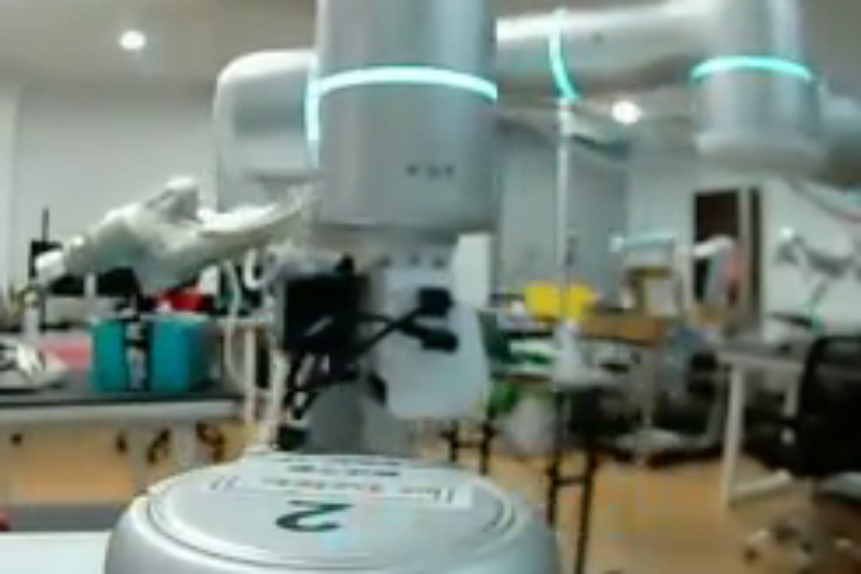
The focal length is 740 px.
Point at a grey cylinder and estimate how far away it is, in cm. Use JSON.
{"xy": [404, 8], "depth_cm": 34.4}
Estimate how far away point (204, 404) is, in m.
1.575
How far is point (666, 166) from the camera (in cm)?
524.2
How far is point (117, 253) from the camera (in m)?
1.649
